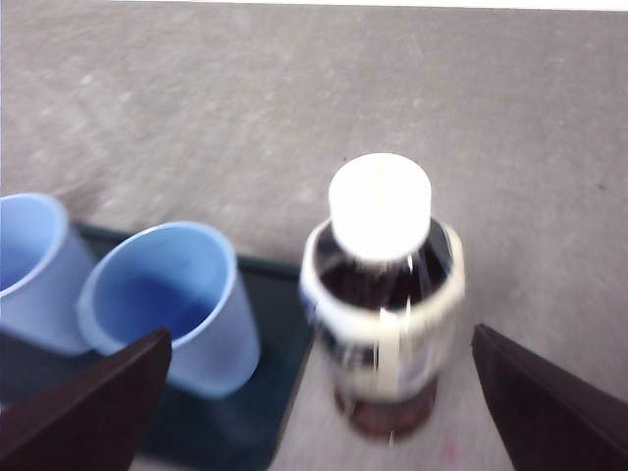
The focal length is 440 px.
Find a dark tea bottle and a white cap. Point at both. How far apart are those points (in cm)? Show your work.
Dark tea bottle: at (383, 272), depth ≈ 14.2 cm
White cap: at (380, 191), depth ≈ 13.5 cm
Gap across the image ≈ 2.5 cm
Depth gap = 14.2 − 13.5 = 0.7 cm
Total distance = √(gap across the image² + depth gap²) = √(2.5² + 0.7²) = 2.6 cm
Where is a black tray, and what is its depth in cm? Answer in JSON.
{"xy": [232, 432], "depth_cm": 29.1}
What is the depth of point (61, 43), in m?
0.622
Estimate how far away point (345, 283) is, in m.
0.147
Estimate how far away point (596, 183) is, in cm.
37.7
